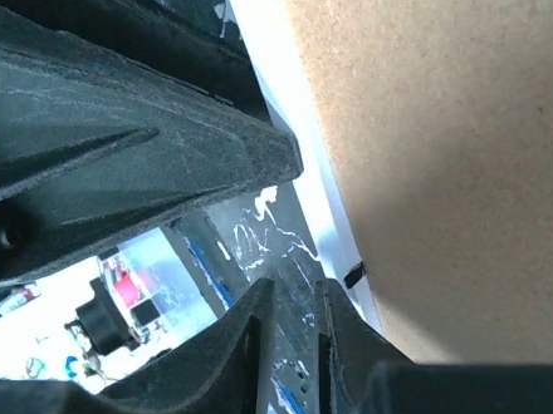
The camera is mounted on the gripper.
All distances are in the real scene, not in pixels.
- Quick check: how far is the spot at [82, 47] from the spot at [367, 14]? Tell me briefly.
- Close to 6.0 cm.
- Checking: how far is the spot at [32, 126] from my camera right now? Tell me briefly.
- Estimated at 12.6 cm.
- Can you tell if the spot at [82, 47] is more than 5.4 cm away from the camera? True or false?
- true
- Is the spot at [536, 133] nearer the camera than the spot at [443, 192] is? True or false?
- true
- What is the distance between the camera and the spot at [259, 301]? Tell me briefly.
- About 12.1 cm from the camera.
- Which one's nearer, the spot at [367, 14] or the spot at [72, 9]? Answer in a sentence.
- It's the spot at [367, 14].
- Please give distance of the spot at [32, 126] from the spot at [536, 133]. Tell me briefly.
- About 10.5 cm apart.
